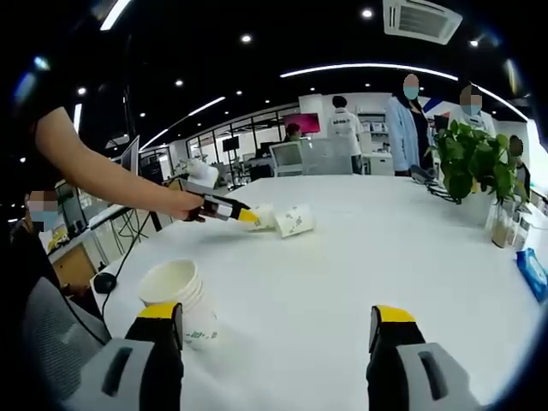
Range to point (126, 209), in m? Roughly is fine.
about 0.53 meters
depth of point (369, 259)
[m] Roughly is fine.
about 0.30 meters
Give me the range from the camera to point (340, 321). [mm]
about 194 millimeters
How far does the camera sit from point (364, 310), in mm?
about 200 millimeters
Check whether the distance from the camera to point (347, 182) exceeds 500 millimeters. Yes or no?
yes
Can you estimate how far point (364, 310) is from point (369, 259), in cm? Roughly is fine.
about 12 centimeters
